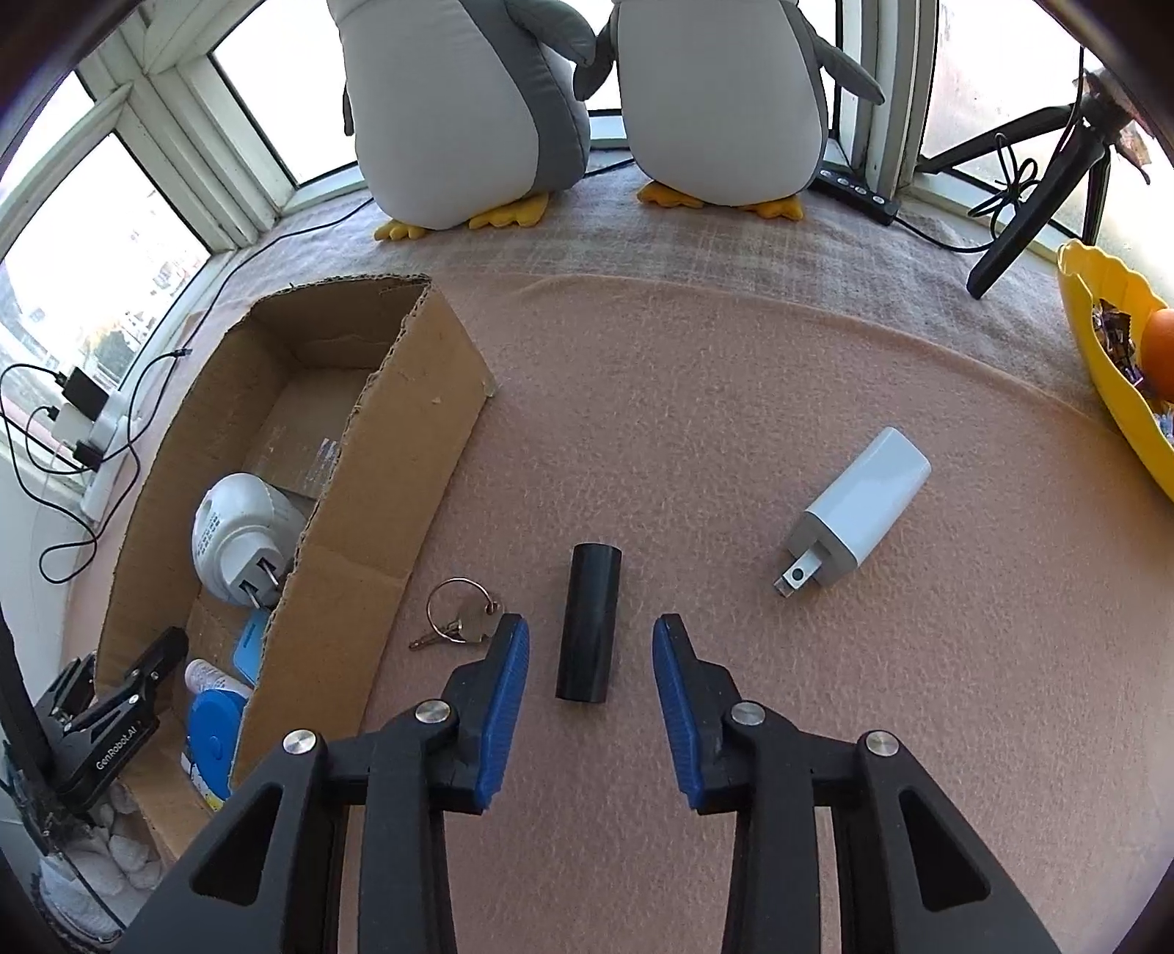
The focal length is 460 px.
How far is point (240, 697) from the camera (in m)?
0.13
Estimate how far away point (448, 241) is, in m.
0.27
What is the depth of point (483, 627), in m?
0.16
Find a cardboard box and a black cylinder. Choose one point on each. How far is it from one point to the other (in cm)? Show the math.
Cardboard box: pixel (382, 557), depth ≈ 14.8 cm
Black cylinder: pixel (587, 624), depth ≈ 14.0 cm
Offset across the image ≈ 7.5 cm
Depth offset = 14.8 − 14.0 = 0.8 cm
Distance = √(offset across the image² + depth offset²) = √(7.5² + 0.8²) = 7.5 cm
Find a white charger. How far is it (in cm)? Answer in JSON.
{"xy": [855, 509], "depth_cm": 11.5}
